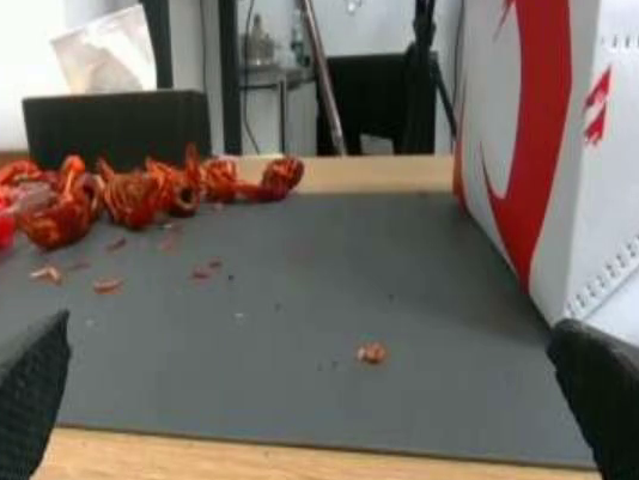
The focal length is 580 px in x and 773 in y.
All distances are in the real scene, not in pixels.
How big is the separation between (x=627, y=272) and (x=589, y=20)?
3.15 inches

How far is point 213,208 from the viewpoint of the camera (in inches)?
21.44

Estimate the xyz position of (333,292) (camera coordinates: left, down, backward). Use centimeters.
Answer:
(-0.7, 2.4, -34.0)

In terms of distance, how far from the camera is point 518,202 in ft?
1.073

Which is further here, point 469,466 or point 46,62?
point 46,62

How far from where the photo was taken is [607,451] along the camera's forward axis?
0.350 feet

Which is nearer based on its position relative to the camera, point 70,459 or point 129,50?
point 70,459

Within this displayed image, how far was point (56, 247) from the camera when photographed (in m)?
0.437

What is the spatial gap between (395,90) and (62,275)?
7.865ft

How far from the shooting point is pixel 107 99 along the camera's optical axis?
740 mm

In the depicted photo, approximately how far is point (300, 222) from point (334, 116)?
223.3 cm

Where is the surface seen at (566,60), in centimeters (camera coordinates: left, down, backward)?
(-10.7, -5.8, -27.0)

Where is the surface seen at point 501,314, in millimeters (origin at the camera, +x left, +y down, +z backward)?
(-92, 29, -304)

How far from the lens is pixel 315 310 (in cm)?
31.4

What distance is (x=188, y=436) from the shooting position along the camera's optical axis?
0.683 feet

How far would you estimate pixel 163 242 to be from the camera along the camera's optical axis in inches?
17.49

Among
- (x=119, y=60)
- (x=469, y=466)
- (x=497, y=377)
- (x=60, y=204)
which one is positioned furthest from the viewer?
(x=119, y=60)

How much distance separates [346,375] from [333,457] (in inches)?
2.13

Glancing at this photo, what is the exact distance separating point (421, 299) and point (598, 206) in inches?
3.86

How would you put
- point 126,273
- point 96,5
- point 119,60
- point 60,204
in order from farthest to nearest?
point 96,5
point 119,60
point 60,204
point 126,273

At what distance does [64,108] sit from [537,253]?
0.641 m

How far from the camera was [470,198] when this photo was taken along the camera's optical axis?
1.467 ft
